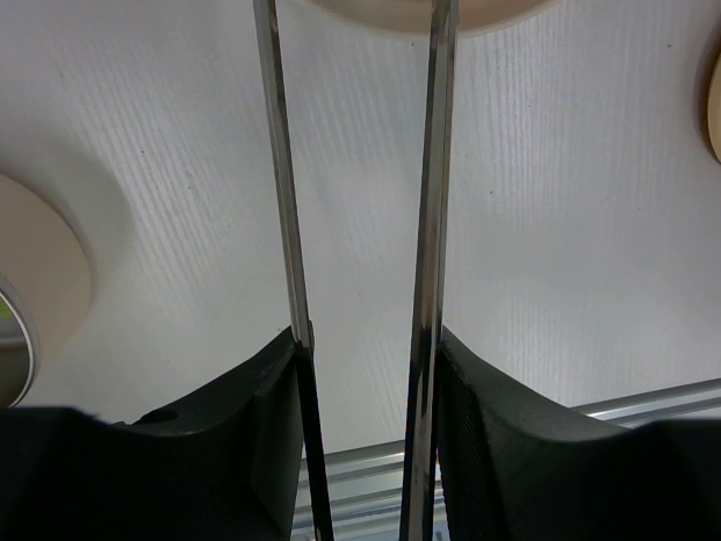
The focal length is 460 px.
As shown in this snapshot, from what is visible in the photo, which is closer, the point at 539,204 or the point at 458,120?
the point at 458,120

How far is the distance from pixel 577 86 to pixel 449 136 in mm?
64

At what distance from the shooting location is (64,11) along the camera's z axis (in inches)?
7.37

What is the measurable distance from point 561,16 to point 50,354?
0.276 metres

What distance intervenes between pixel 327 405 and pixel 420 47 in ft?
0.732

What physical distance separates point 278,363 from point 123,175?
0.166m

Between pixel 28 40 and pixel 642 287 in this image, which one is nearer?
pixel 28 40

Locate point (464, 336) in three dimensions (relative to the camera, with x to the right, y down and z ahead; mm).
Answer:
(65, 41, 282)

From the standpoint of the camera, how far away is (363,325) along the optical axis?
27.5 centimetres

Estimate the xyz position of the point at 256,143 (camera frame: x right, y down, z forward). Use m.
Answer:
(-0.050, -0.061, 0.218)

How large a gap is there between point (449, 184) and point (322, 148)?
2.66 inches

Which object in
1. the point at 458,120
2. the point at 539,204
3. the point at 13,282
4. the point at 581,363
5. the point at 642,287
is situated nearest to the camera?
the point at 13,282

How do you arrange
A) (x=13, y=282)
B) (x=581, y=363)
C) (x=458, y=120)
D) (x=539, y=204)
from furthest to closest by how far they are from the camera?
(x=581, y=363)
(x=539, y=204)
(x=458, y=120)
(x=13, y=282)

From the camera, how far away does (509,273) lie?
0.262m

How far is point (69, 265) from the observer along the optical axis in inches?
8.70

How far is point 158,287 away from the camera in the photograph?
0.834 feet

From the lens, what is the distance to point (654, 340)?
29.3 cm

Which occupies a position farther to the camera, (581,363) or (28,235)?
(581,363)

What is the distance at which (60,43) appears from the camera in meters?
0.193

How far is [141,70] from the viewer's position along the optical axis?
20.0cm

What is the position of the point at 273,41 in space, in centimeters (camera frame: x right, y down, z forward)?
(-3.8, -10.0, 19.7)

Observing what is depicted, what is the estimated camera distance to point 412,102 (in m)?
0.213

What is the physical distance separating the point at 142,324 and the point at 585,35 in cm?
27.5
